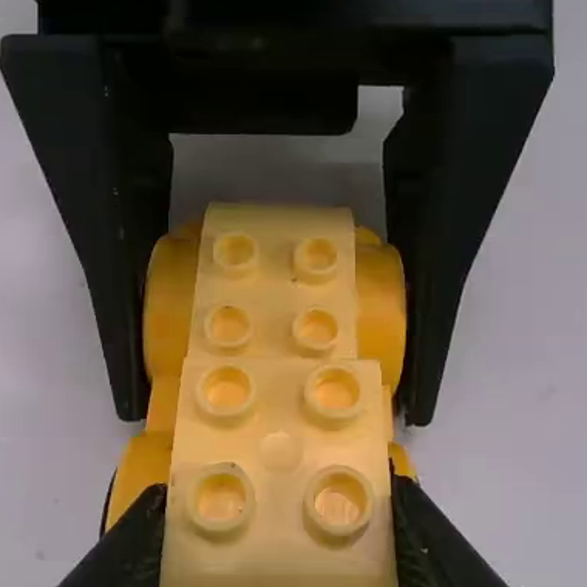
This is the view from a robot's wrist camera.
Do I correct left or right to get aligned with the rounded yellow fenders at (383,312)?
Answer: right
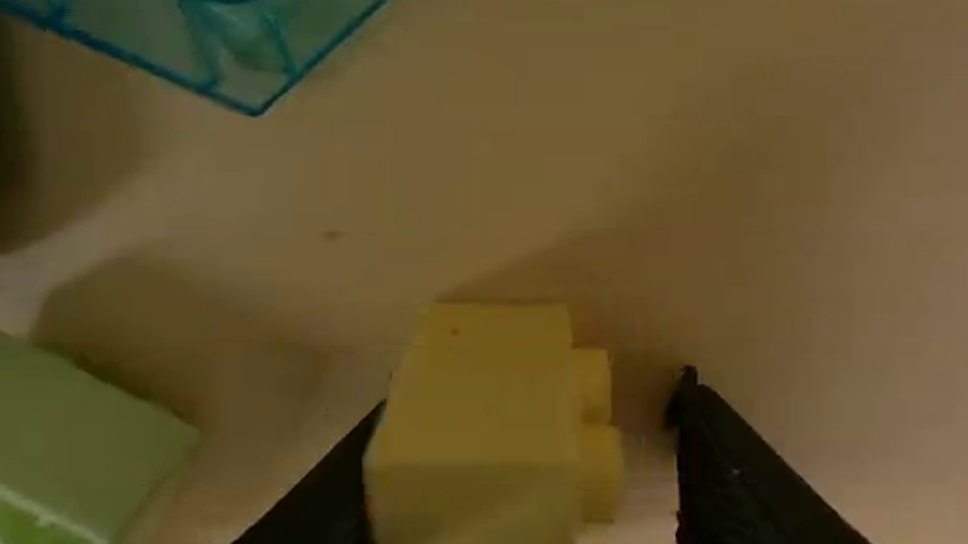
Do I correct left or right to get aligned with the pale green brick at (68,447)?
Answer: left
